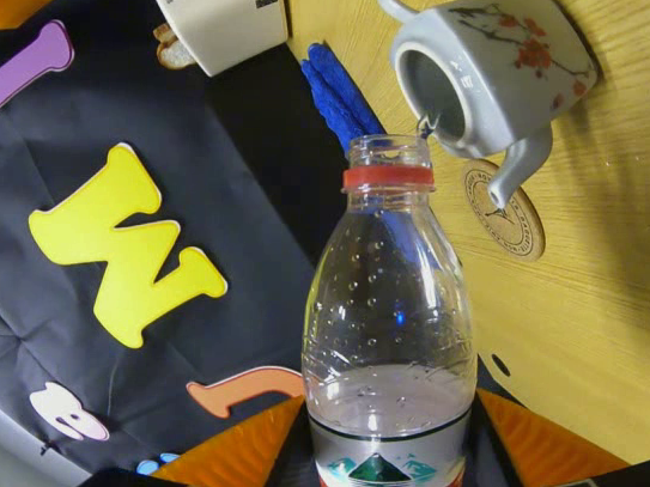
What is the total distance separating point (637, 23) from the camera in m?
0.066

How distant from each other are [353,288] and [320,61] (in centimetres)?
37.7

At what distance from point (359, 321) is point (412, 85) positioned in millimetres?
92

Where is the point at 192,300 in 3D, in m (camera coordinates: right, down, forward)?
(-0.239, 0.114, 0.647)

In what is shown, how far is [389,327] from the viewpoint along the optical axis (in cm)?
9.3

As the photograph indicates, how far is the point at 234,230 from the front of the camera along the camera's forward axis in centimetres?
61.6

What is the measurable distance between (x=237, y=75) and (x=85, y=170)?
1.061 feet

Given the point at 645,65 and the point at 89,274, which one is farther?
the point at 89,274

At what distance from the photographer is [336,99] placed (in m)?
0.389

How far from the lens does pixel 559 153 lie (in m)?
0.148

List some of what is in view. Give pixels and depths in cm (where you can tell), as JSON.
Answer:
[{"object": "round coaster", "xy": [514, 221], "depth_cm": 23.1}, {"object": "clear water bottle", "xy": [388, 304]}, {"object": "open teapot", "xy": [494, 68], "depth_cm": 8.5}]

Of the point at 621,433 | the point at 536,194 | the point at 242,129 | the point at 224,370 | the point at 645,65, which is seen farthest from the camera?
the point at 224,370

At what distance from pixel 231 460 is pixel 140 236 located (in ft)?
1.982

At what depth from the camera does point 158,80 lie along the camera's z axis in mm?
551

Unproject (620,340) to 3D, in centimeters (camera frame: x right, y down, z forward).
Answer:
(17.7, 7.0, 17.6)

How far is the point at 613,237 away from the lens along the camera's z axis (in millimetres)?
140

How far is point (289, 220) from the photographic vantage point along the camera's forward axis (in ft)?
2.019

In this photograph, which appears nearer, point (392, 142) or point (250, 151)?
point (392, 142)
